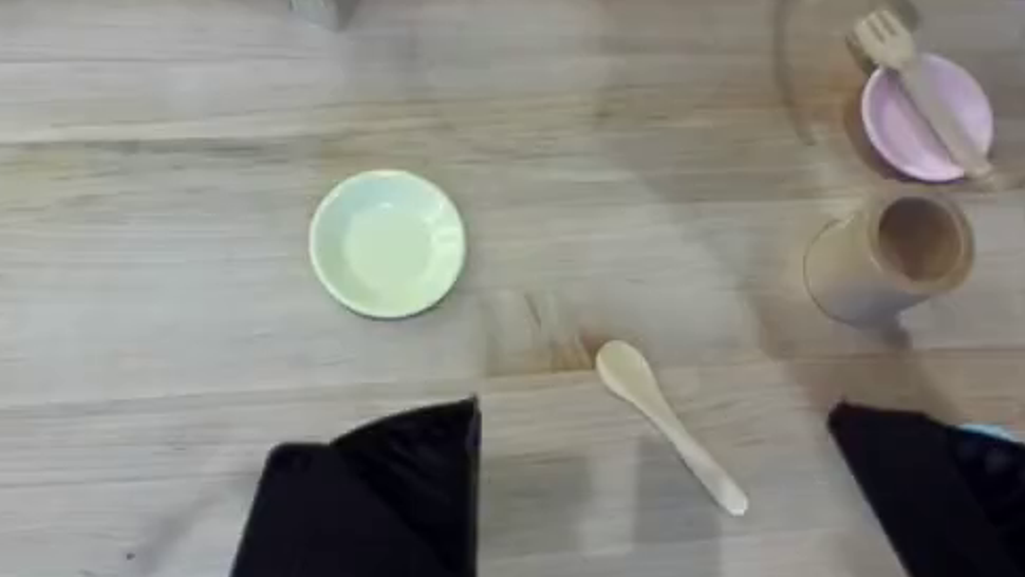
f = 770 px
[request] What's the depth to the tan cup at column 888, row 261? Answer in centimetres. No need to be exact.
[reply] Approximately 41 cm.
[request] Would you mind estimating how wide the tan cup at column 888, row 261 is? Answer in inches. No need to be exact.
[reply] Maybe 2 in.
